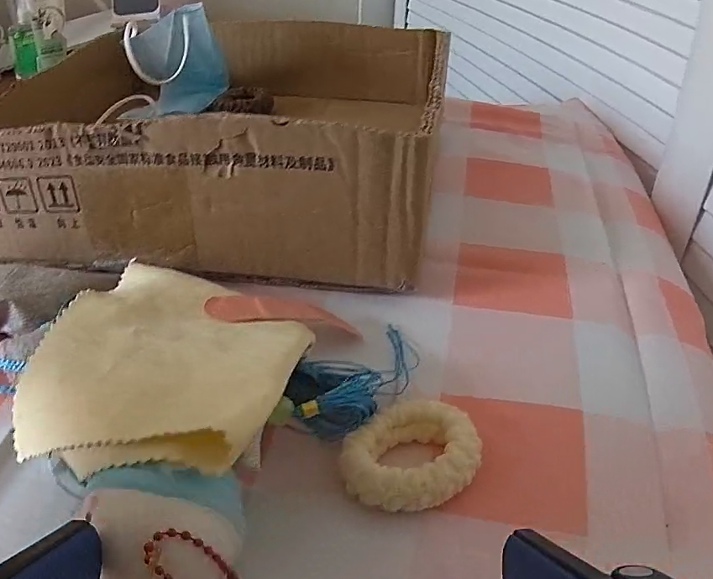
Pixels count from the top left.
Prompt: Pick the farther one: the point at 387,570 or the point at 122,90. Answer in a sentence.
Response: Between the point at 387,570 and the point at 122,90, the object deeper in the scene is the point at 122,90.

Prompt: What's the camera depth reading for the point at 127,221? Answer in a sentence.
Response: Measured from the camera, the point at 127,221 is 265 millimetres away.

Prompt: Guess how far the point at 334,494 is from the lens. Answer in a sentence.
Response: From the look of it, the point at 334,494 is 188 millimetres from the camera.

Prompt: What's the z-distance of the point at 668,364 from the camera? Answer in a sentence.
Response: The point at 668,364 appears at a camera distance of 247 millimetres.

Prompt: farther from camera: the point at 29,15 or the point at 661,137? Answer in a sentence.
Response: As for the point at 29,15 and the point at 661,137, the farther away is the point at 29,15.

